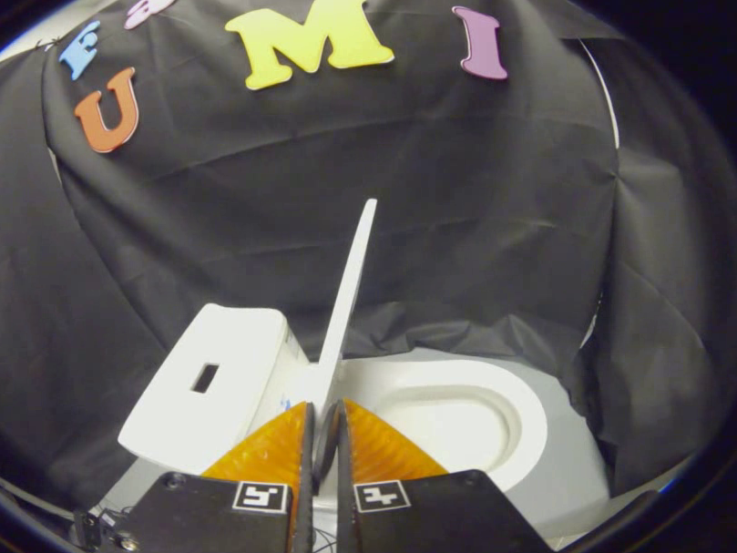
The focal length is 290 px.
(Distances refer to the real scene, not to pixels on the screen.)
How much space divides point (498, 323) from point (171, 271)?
1.301 m

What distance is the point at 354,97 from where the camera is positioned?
63.6 cm

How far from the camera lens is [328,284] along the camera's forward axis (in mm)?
1005

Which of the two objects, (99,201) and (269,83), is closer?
(269,83)

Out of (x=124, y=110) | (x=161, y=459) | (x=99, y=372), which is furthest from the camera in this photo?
(x=99, y=372)

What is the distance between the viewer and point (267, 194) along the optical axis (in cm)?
82.2

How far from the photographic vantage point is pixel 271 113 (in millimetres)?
661

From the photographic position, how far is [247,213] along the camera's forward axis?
0.861 metres

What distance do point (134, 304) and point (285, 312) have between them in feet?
2.400

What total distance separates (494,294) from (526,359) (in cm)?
29.7

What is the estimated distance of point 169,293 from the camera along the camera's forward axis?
3.506 ft

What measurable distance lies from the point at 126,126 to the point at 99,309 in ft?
2.847

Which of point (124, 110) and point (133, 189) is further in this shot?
point (133, 189)

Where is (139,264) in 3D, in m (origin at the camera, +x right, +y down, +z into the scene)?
(-0.951, -0.069, 0.959)

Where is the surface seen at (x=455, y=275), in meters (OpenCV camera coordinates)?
(0.296, -0.005, 0.959)

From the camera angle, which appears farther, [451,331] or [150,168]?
[451,331]

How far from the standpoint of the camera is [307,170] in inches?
30.51

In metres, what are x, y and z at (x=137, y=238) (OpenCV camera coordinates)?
(-0.917, -0.191, 0.900)

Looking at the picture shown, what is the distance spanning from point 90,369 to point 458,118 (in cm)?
167.3

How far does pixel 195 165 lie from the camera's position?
2.460ft

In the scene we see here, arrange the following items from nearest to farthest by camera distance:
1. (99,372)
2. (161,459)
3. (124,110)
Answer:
(161,459), (124,110), (99,372)

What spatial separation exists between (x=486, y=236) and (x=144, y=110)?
1225mm

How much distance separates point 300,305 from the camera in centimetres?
106.7
